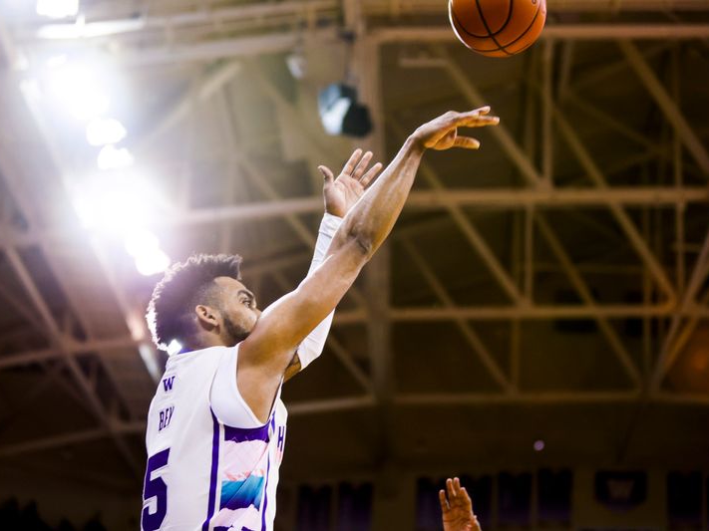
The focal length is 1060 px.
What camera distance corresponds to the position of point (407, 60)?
10031 millimetres

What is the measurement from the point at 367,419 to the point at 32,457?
16.0 ft

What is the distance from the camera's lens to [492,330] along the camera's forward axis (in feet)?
52.7

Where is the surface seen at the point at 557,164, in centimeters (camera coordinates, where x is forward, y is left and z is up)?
(1455, -278, 137)

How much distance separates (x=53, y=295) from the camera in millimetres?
13231

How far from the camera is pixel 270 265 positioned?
44.1 feet

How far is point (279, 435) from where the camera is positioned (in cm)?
298

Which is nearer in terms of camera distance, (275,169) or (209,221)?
(209,221)

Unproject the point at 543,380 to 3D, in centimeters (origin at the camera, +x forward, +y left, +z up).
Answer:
(1577, -280, -170)

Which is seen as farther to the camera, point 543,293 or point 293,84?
point 543,293

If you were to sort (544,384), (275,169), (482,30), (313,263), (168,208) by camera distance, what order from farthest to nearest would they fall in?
1. (544,384)
2. (275,169)
3. (168,208)
4. (482,30)
5. (313,263)

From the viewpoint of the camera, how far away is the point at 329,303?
9.36ft

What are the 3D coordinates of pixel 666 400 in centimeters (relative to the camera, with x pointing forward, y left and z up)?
(1383, -404, -176)

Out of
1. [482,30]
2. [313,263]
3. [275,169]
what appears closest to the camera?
[313,263]

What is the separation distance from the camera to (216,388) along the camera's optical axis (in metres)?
2.78

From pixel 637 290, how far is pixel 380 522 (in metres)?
5.19

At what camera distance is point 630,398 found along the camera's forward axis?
13.4 meters

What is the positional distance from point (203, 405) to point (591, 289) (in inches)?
544

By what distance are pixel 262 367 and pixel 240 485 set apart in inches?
12.2

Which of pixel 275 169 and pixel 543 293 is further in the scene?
pixel 543 293

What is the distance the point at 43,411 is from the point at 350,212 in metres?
13.4

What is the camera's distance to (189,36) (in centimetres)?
975

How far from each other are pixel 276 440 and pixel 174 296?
0.55 m
